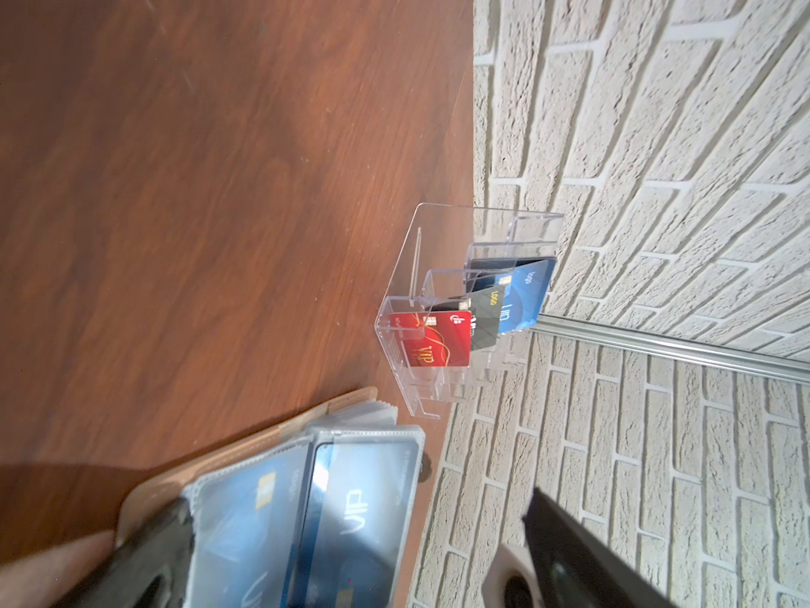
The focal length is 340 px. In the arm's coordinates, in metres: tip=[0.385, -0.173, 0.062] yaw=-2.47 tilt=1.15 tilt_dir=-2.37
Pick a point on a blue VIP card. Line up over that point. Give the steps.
Blue VIP card: at (245, 501)
Spot straight below the gripper: (234, 453)
Error right in the image ≈ -0.002 m
Error up in the image ≈ -0.018 m
Image right, in the arm's axes = (cos(yaw), sin(yaw)) = (cos(-2.47), sin(-2.47)) = (-0.783, -0.622)
Image up, in the arm's axes = (-sin(yaw), cos(yaw)) = (0.622, -0.783)
Move = error right × image right + error up × image up = -0.002 × (-0.783, -0.622) + (-0.018) × (0.622, -0.783) = (-0.010, 0.015) m
New position = tip + move = (0.385, -0.173) + (-0.010, 0.015) = (0.375, -0.158) m
Distance to move = √((-0.010)² + 0.015²) = 0.018 m
Lined up before the move (within 0.02 m)? 0.018 < 0.02, so yes
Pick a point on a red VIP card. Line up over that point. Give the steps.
Red VIP card: at (441, 349)
Spot straight below the gripper: (234, 453)
Error right in the image ≈ 0.176 m
Error up in the image ≈ -0.041 m, after correcting for the viewing angle (in raw pixels, the point is above the landing spot)
Image right, in the arm's axes = (cos(yaw), sin(yaw)) = (cos(-2.47), sin(-2.47)) = (-0.783, -0.622)
Image up, in the arm's axes = (-sin(yaw), cos(yaw)) = (0.622, -0.783)
Move = error right × image right + error up × image up = 0.176 × (-0.783, -0.622) + (-0.041) × (0.622, -0.783) = (-0.163, -0.077) m
New position = tip + move = (0.385, -0.173) + (-0.163, -0.077) = (0.222, -0.250) m
Distance to move = √((-0.163)² + (-0.077)²) = 0.180 m
Lined up before the move (within 0.02 m)? 0.180 ≥ 0.02, so no
